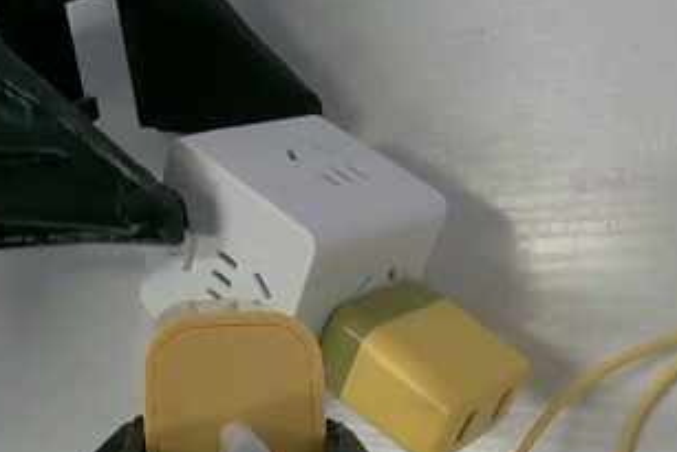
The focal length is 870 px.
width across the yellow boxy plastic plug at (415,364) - 5.2cm
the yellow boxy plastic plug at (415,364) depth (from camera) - 22.3cm
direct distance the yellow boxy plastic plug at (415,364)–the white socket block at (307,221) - 4.6cm
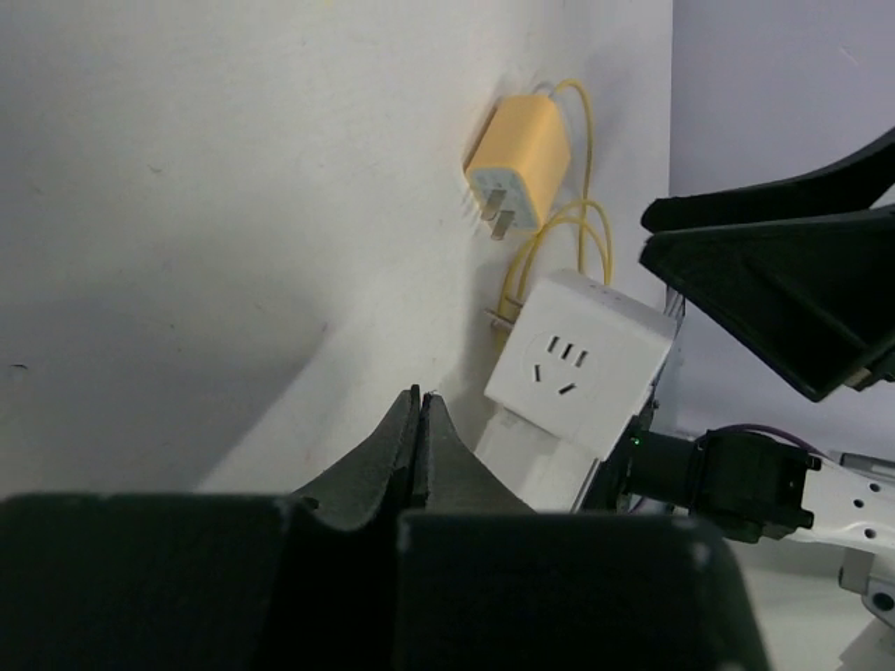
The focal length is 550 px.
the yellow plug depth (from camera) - 21.7cm
